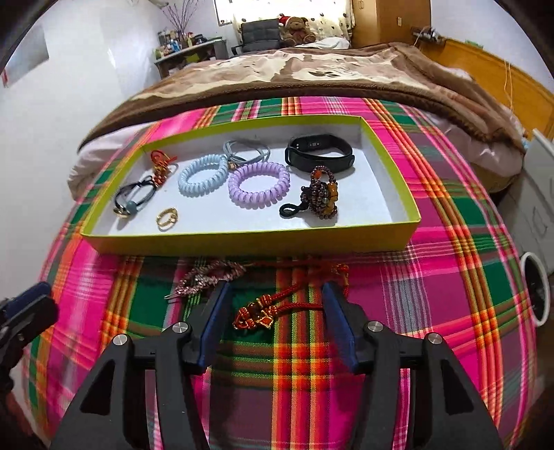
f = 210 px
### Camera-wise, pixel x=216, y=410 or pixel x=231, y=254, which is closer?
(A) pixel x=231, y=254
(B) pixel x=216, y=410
(B) pixel x=216, y=410

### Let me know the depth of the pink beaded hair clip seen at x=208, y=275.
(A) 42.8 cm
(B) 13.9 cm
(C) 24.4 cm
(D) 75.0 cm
(B) 13.9 cm

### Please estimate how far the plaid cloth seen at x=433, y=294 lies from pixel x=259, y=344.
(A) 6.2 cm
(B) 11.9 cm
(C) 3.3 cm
(B) 11.9 cm

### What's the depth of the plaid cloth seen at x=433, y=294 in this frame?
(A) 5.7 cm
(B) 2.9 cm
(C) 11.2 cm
(C) 11.2 cm

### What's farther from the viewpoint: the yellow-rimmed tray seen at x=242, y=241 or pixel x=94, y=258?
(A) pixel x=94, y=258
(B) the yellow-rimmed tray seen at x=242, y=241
(A) pixel x=94, y=258

